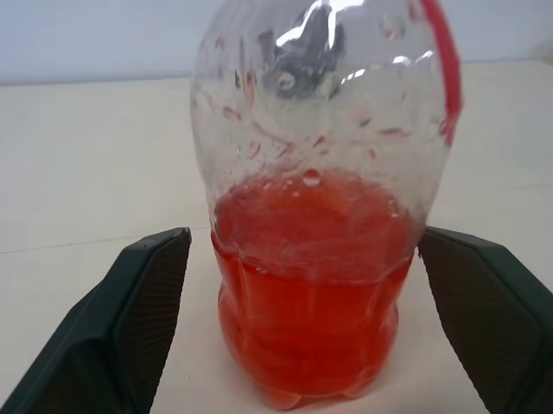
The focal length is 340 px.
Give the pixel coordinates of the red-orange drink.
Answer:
(306, 293)

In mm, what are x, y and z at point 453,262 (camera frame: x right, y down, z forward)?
(42, 13, 81)

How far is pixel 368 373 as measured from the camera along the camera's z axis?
0.375 ft

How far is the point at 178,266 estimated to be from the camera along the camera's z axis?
0.291 feet

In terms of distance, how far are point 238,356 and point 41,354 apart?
71 millimetres

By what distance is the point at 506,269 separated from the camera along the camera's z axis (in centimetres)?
6.9

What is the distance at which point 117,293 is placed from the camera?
0.063 m

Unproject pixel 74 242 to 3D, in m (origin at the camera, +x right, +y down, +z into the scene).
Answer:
(-0.119, 0.020, 0.199)

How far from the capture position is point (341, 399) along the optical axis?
12.6 centimetres

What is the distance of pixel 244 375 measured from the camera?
0.131m

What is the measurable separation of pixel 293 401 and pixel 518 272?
8.6 cm

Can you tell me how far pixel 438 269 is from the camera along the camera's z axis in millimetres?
87

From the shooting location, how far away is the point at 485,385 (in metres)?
0.071
